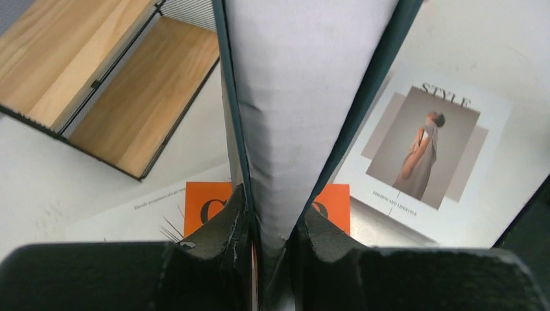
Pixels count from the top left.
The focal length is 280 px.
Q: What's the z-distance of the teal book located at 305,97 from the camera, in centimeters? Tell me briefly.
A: Somewhere near 7.1 cm.
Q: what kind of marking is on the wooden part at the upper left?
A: it has a light brown wood grain.
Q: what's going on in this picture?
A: a black gripper is holding something with a pale inside and dark teal edges above a white surface with books or magazines and a wooden box-like thing on it.
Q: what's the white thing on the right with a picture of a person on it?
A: it looks like a book or magazine with the word style on its cover.
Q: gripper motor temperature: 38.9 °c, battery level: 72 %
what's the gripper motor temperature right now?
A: the gripper motor is at 38.9 °c.
